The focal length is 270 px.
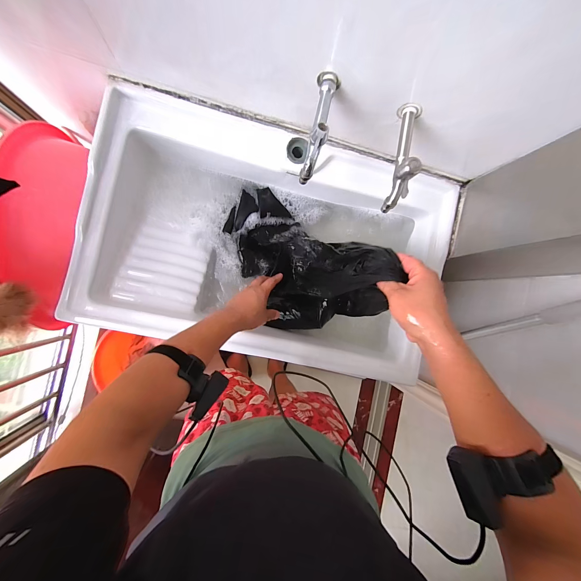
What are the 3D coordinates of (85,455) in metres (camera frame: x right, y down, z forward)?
(-0.198, 0.160, 0.264)

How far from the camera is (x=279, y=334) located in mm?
697

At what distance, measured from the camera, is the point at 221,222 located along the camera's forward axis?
69.7 cm

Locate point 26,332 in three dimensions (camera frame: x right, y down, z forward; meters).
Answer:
(-0.621, 0.098, 0.642)

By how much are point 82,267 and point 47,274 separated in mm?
144

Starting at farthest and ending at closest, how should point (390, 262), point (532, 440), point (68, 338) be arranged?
point (68, 338), point (390, 262), point (532, 440)

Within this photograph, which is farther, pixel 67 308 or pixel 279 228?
pixel 279 228

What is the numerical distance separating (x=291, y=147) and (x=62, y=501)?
0.642 meters

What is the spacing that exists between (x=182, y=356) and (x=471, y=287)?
820 millimetres

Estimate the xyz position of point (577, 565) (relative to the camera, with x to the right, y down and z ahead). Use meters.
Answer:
(0.265, 0.253, 0.251)

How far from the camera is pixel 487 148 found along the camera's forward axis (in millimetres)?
611

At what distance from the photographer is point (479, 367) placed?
30.5 centimetres

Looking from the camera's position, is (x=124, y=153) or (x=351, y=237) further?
(x=351, y=237)

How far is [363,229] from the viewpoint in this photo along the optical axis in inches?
29.34

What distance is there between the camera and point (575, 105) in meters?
0.475

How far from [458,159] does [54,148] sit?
0.960m

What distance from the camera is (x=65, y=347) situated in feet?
3.658

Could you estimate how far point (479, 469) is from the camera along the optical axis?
28.9cm

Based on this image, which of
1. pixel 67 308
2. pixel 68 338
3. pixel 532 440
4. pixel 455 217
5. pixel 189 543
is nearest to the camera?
pixel 189 543

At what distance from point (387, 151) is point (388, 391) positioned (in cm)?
128.0

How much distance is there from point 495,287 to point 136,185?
3.174ft

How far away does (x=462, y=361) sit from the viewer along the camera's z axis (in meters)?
0.307

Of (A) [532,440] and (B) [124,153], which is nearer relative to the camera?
(A) [532,440]
